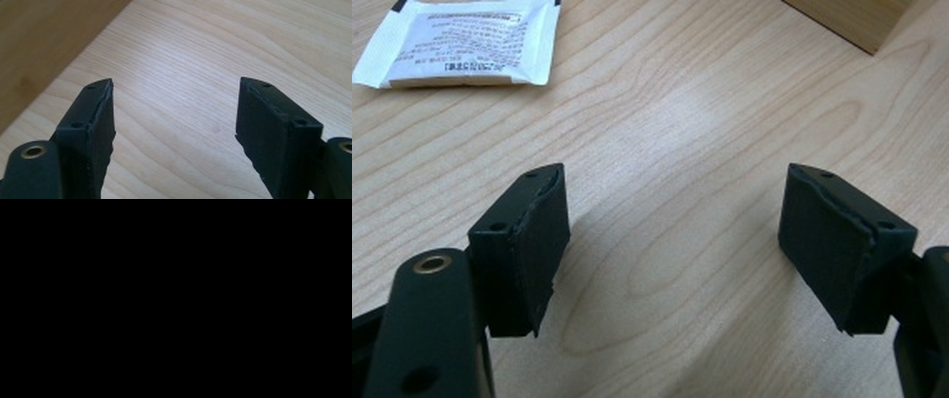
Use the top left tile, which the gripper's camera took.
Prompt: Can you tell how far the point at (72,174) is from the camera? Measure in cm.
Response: 7.1 centimetres.

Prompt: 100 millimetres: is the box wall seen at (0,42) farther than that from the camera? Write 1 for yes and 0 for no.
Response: 1

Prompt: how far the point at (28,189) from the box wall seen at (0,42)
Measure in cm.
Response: 12.4 centimetres.

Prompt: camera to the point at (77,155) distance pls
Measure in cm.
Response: 6.9 centimetres.

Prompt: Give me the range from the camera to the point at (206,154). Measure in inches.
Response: 6.6 inches.

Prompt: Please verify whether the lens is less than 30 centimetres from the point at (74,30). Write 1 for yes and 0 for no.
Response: 1

